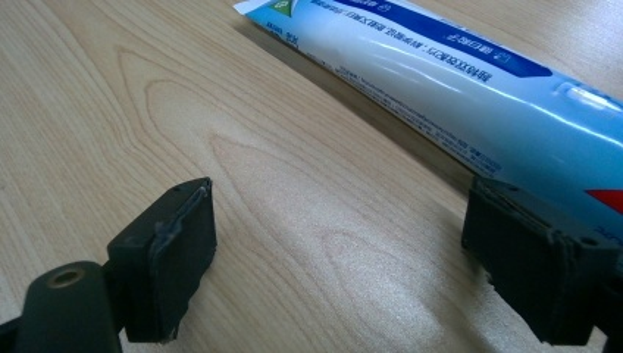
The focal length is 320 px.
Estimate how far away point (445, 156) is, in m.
0.118
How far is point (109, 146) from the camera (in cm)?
12.2
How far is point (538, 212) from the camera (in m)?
0.067
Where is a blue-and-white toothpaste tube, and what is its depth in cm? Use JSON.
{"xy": [522, 121], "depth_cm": 8.9}
